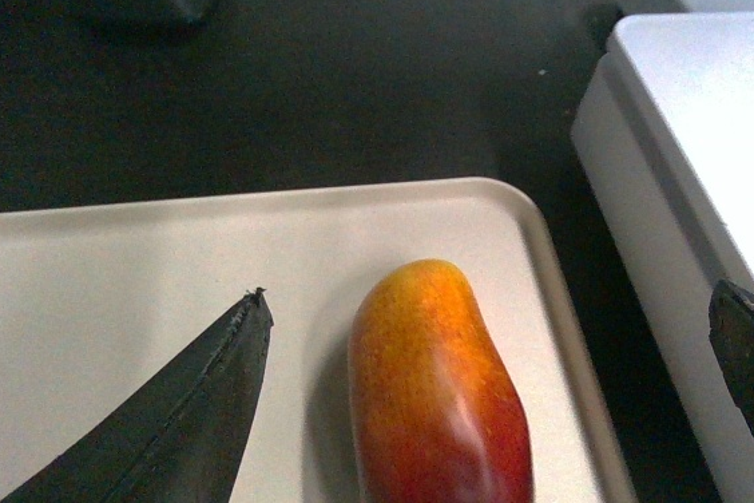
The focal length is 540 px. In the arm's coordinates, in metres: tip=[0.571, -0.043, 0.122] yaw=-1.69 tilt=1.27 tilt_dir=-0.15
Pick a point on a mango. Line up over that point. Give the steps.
Mango: pixel (437, 389)
Going straight down, the gripper lands at: (447, 450)
Offset right in the picture ≈ -0.003 m
Offset up in the picture ≈ 0.019 m
Picture right, in the arm's axes = (cos(yaw), sin(yaw)) = (cos(-1.69), sin(-1.69)) = (-0.119, -0.993)
Picture up, in the arm's axes = (-sin(yaw), cos(yaw)) = (0.993, -0.119)
Move = offset right * picture right + offset up * picture up = -0.003 * (-0.119, -0.993) + 0.019 * (0.993, -0.119) = (0.019, 0.001) m
New position = tip + move = (0.571, -0.043) + (0.019, 0.001) = (0.590, -0.042) m
Distance to move = sqrt(0.019^2 + 0.001^2) = 0.019 m
Lined up before the move (within 0.02 m)? 0.019 < 0.02, so yes
